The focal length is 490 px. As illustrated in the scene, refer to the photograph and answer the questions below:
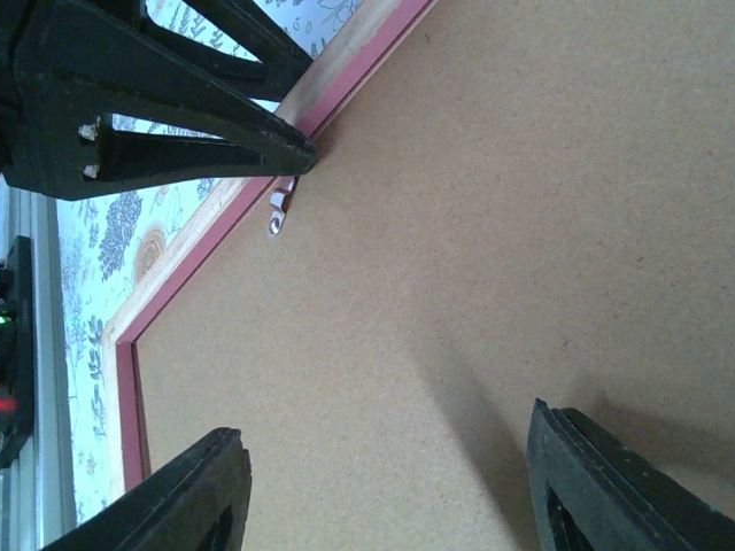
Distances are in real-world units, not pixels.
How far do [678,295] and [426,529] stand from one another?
0.077 m

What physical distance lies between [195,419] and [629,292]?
162 millimetres

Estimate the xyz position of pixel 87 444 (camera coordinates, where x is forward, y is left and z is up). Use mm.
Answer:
(282, 159, -97)

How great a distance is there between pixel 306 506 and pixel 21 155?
0.126 meters

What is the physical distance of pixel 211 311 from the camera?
0.197 meters

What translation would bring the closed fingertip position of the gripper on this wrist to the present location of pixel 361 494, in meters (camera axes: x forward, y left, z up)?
(0.037, 0.006, -0.024)

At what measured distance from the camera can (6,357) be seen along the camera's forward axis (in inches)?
15.02

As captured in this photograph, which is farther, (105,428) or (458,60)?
(105,428)

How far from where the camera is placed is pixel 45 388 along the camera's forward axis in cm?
34.5

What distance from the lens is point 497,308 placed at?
0.116 meters

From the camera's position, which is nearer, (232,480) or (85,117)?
(232,480)

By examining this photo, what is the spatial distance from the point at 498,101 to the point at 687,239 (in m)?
0.057

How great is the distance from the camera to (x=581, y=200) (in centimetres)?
10.9

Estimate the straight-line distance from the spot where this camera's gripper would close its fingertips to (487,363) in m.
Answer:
0.034

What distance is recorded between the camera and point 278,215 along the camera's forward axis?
0.574 feet

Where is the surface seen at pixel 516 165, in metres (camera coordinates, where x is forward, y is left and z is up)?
(0.120, -0.036, 0.027)

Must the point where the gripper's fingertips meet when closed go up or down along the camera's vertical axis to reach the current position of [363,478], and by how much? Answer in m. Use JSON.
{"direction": "down", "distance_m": 0.020}

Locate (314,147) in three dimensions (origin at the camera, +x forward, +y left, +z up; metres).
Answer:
(0.164, 0.017, 0.042)

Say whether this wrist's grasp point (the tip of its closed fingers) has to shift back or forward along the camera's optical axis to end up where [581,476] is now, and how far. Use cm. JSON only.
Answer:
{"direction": "back", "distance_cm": 2.1}

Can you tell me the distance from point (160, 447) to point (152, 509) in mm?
162

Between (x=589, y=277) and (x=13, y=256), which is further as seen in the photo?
(x=13, y=256)

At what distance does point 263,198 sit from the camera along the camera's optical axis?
182mm

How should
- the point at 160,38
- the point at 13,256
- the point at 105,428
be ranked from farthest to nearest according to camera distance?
the point at 13,256
the point at 105,428
the point at 160,38

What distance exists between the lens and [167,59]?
4.83 inches

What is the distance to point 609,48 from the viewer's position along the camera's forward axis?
0.365 feet

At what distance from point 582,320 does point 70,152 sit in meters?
0.138

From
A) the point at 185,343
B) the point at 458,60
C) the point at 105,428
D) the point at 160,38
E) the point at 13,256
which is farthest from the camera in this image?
the point at 13,256
